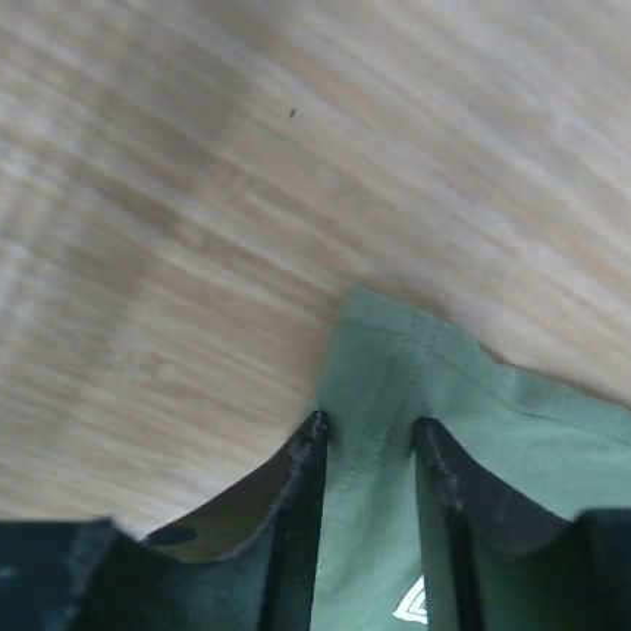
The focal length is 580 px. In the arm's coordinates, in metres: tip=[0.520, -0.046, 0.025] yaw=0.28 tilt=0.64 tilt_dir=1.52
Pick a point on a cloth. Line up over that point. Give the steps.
Cloth: pixel (573, 451)
Where the gripper would land: (369, 417)
Gap right in the picture ≈ 0.063 m
Gap up in the picture ≈ -0.016 m
Picture right, in the arm's axes = (cos(yaw), sin(yaw)) = (cos(0.28), sin(0.28)) = (0.961, 0.276)
Picture up, in the arm's axes = (-sin(yaw), cos(yaw)) = (-0.276, 0.961)
Move = gap right × picture right + gap up × picture up = 0.063 × (0.961, 0.276) + (-0.016) × (-0.276, 0.961) = (0.065, 0.002) m
New position = tip + move = (0.520, -0.046) + (0.065, 0.002) = (0.585, -0.044) m
Length of the move = √(0.065² + 0.002²) = 0.065 m
Lined up to begin with (within 0.02 m)? 0.065 ≥ 0.02, so no
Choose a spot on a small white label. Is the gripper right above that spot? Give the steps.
Small white label: pixel (413, 608)
Where the gripper would land: (369, 417)
Gap right in the picture ≈ 0.013 m
Gap up in the picture ≈ -0.065 m
Picture right, in the arm's axes = (cos(yaw), sin(yaw)) = (cos(0.28), sin(0.28)) = (0.961, 0.276)
Picture up, in the arm's axes = (-sin(yaw), cos(yaw)) = (-0.276, 0.961)
Move = gap right × picture right + gap up × picture up = 0.013 × (0.961, 0.276) + (-0.065) × (-0.276, 0.961) = (0.030, -0.059) m
New position = tip + move = (0.520, -0.046) + (0.030, -0.059) = (0.550, -0.105) m
Length of the move = √(0.030² + (-0.059)²) = 0.066 m
Lined up (within 0.02 m)? 0.066 ≥ 0.02, so no
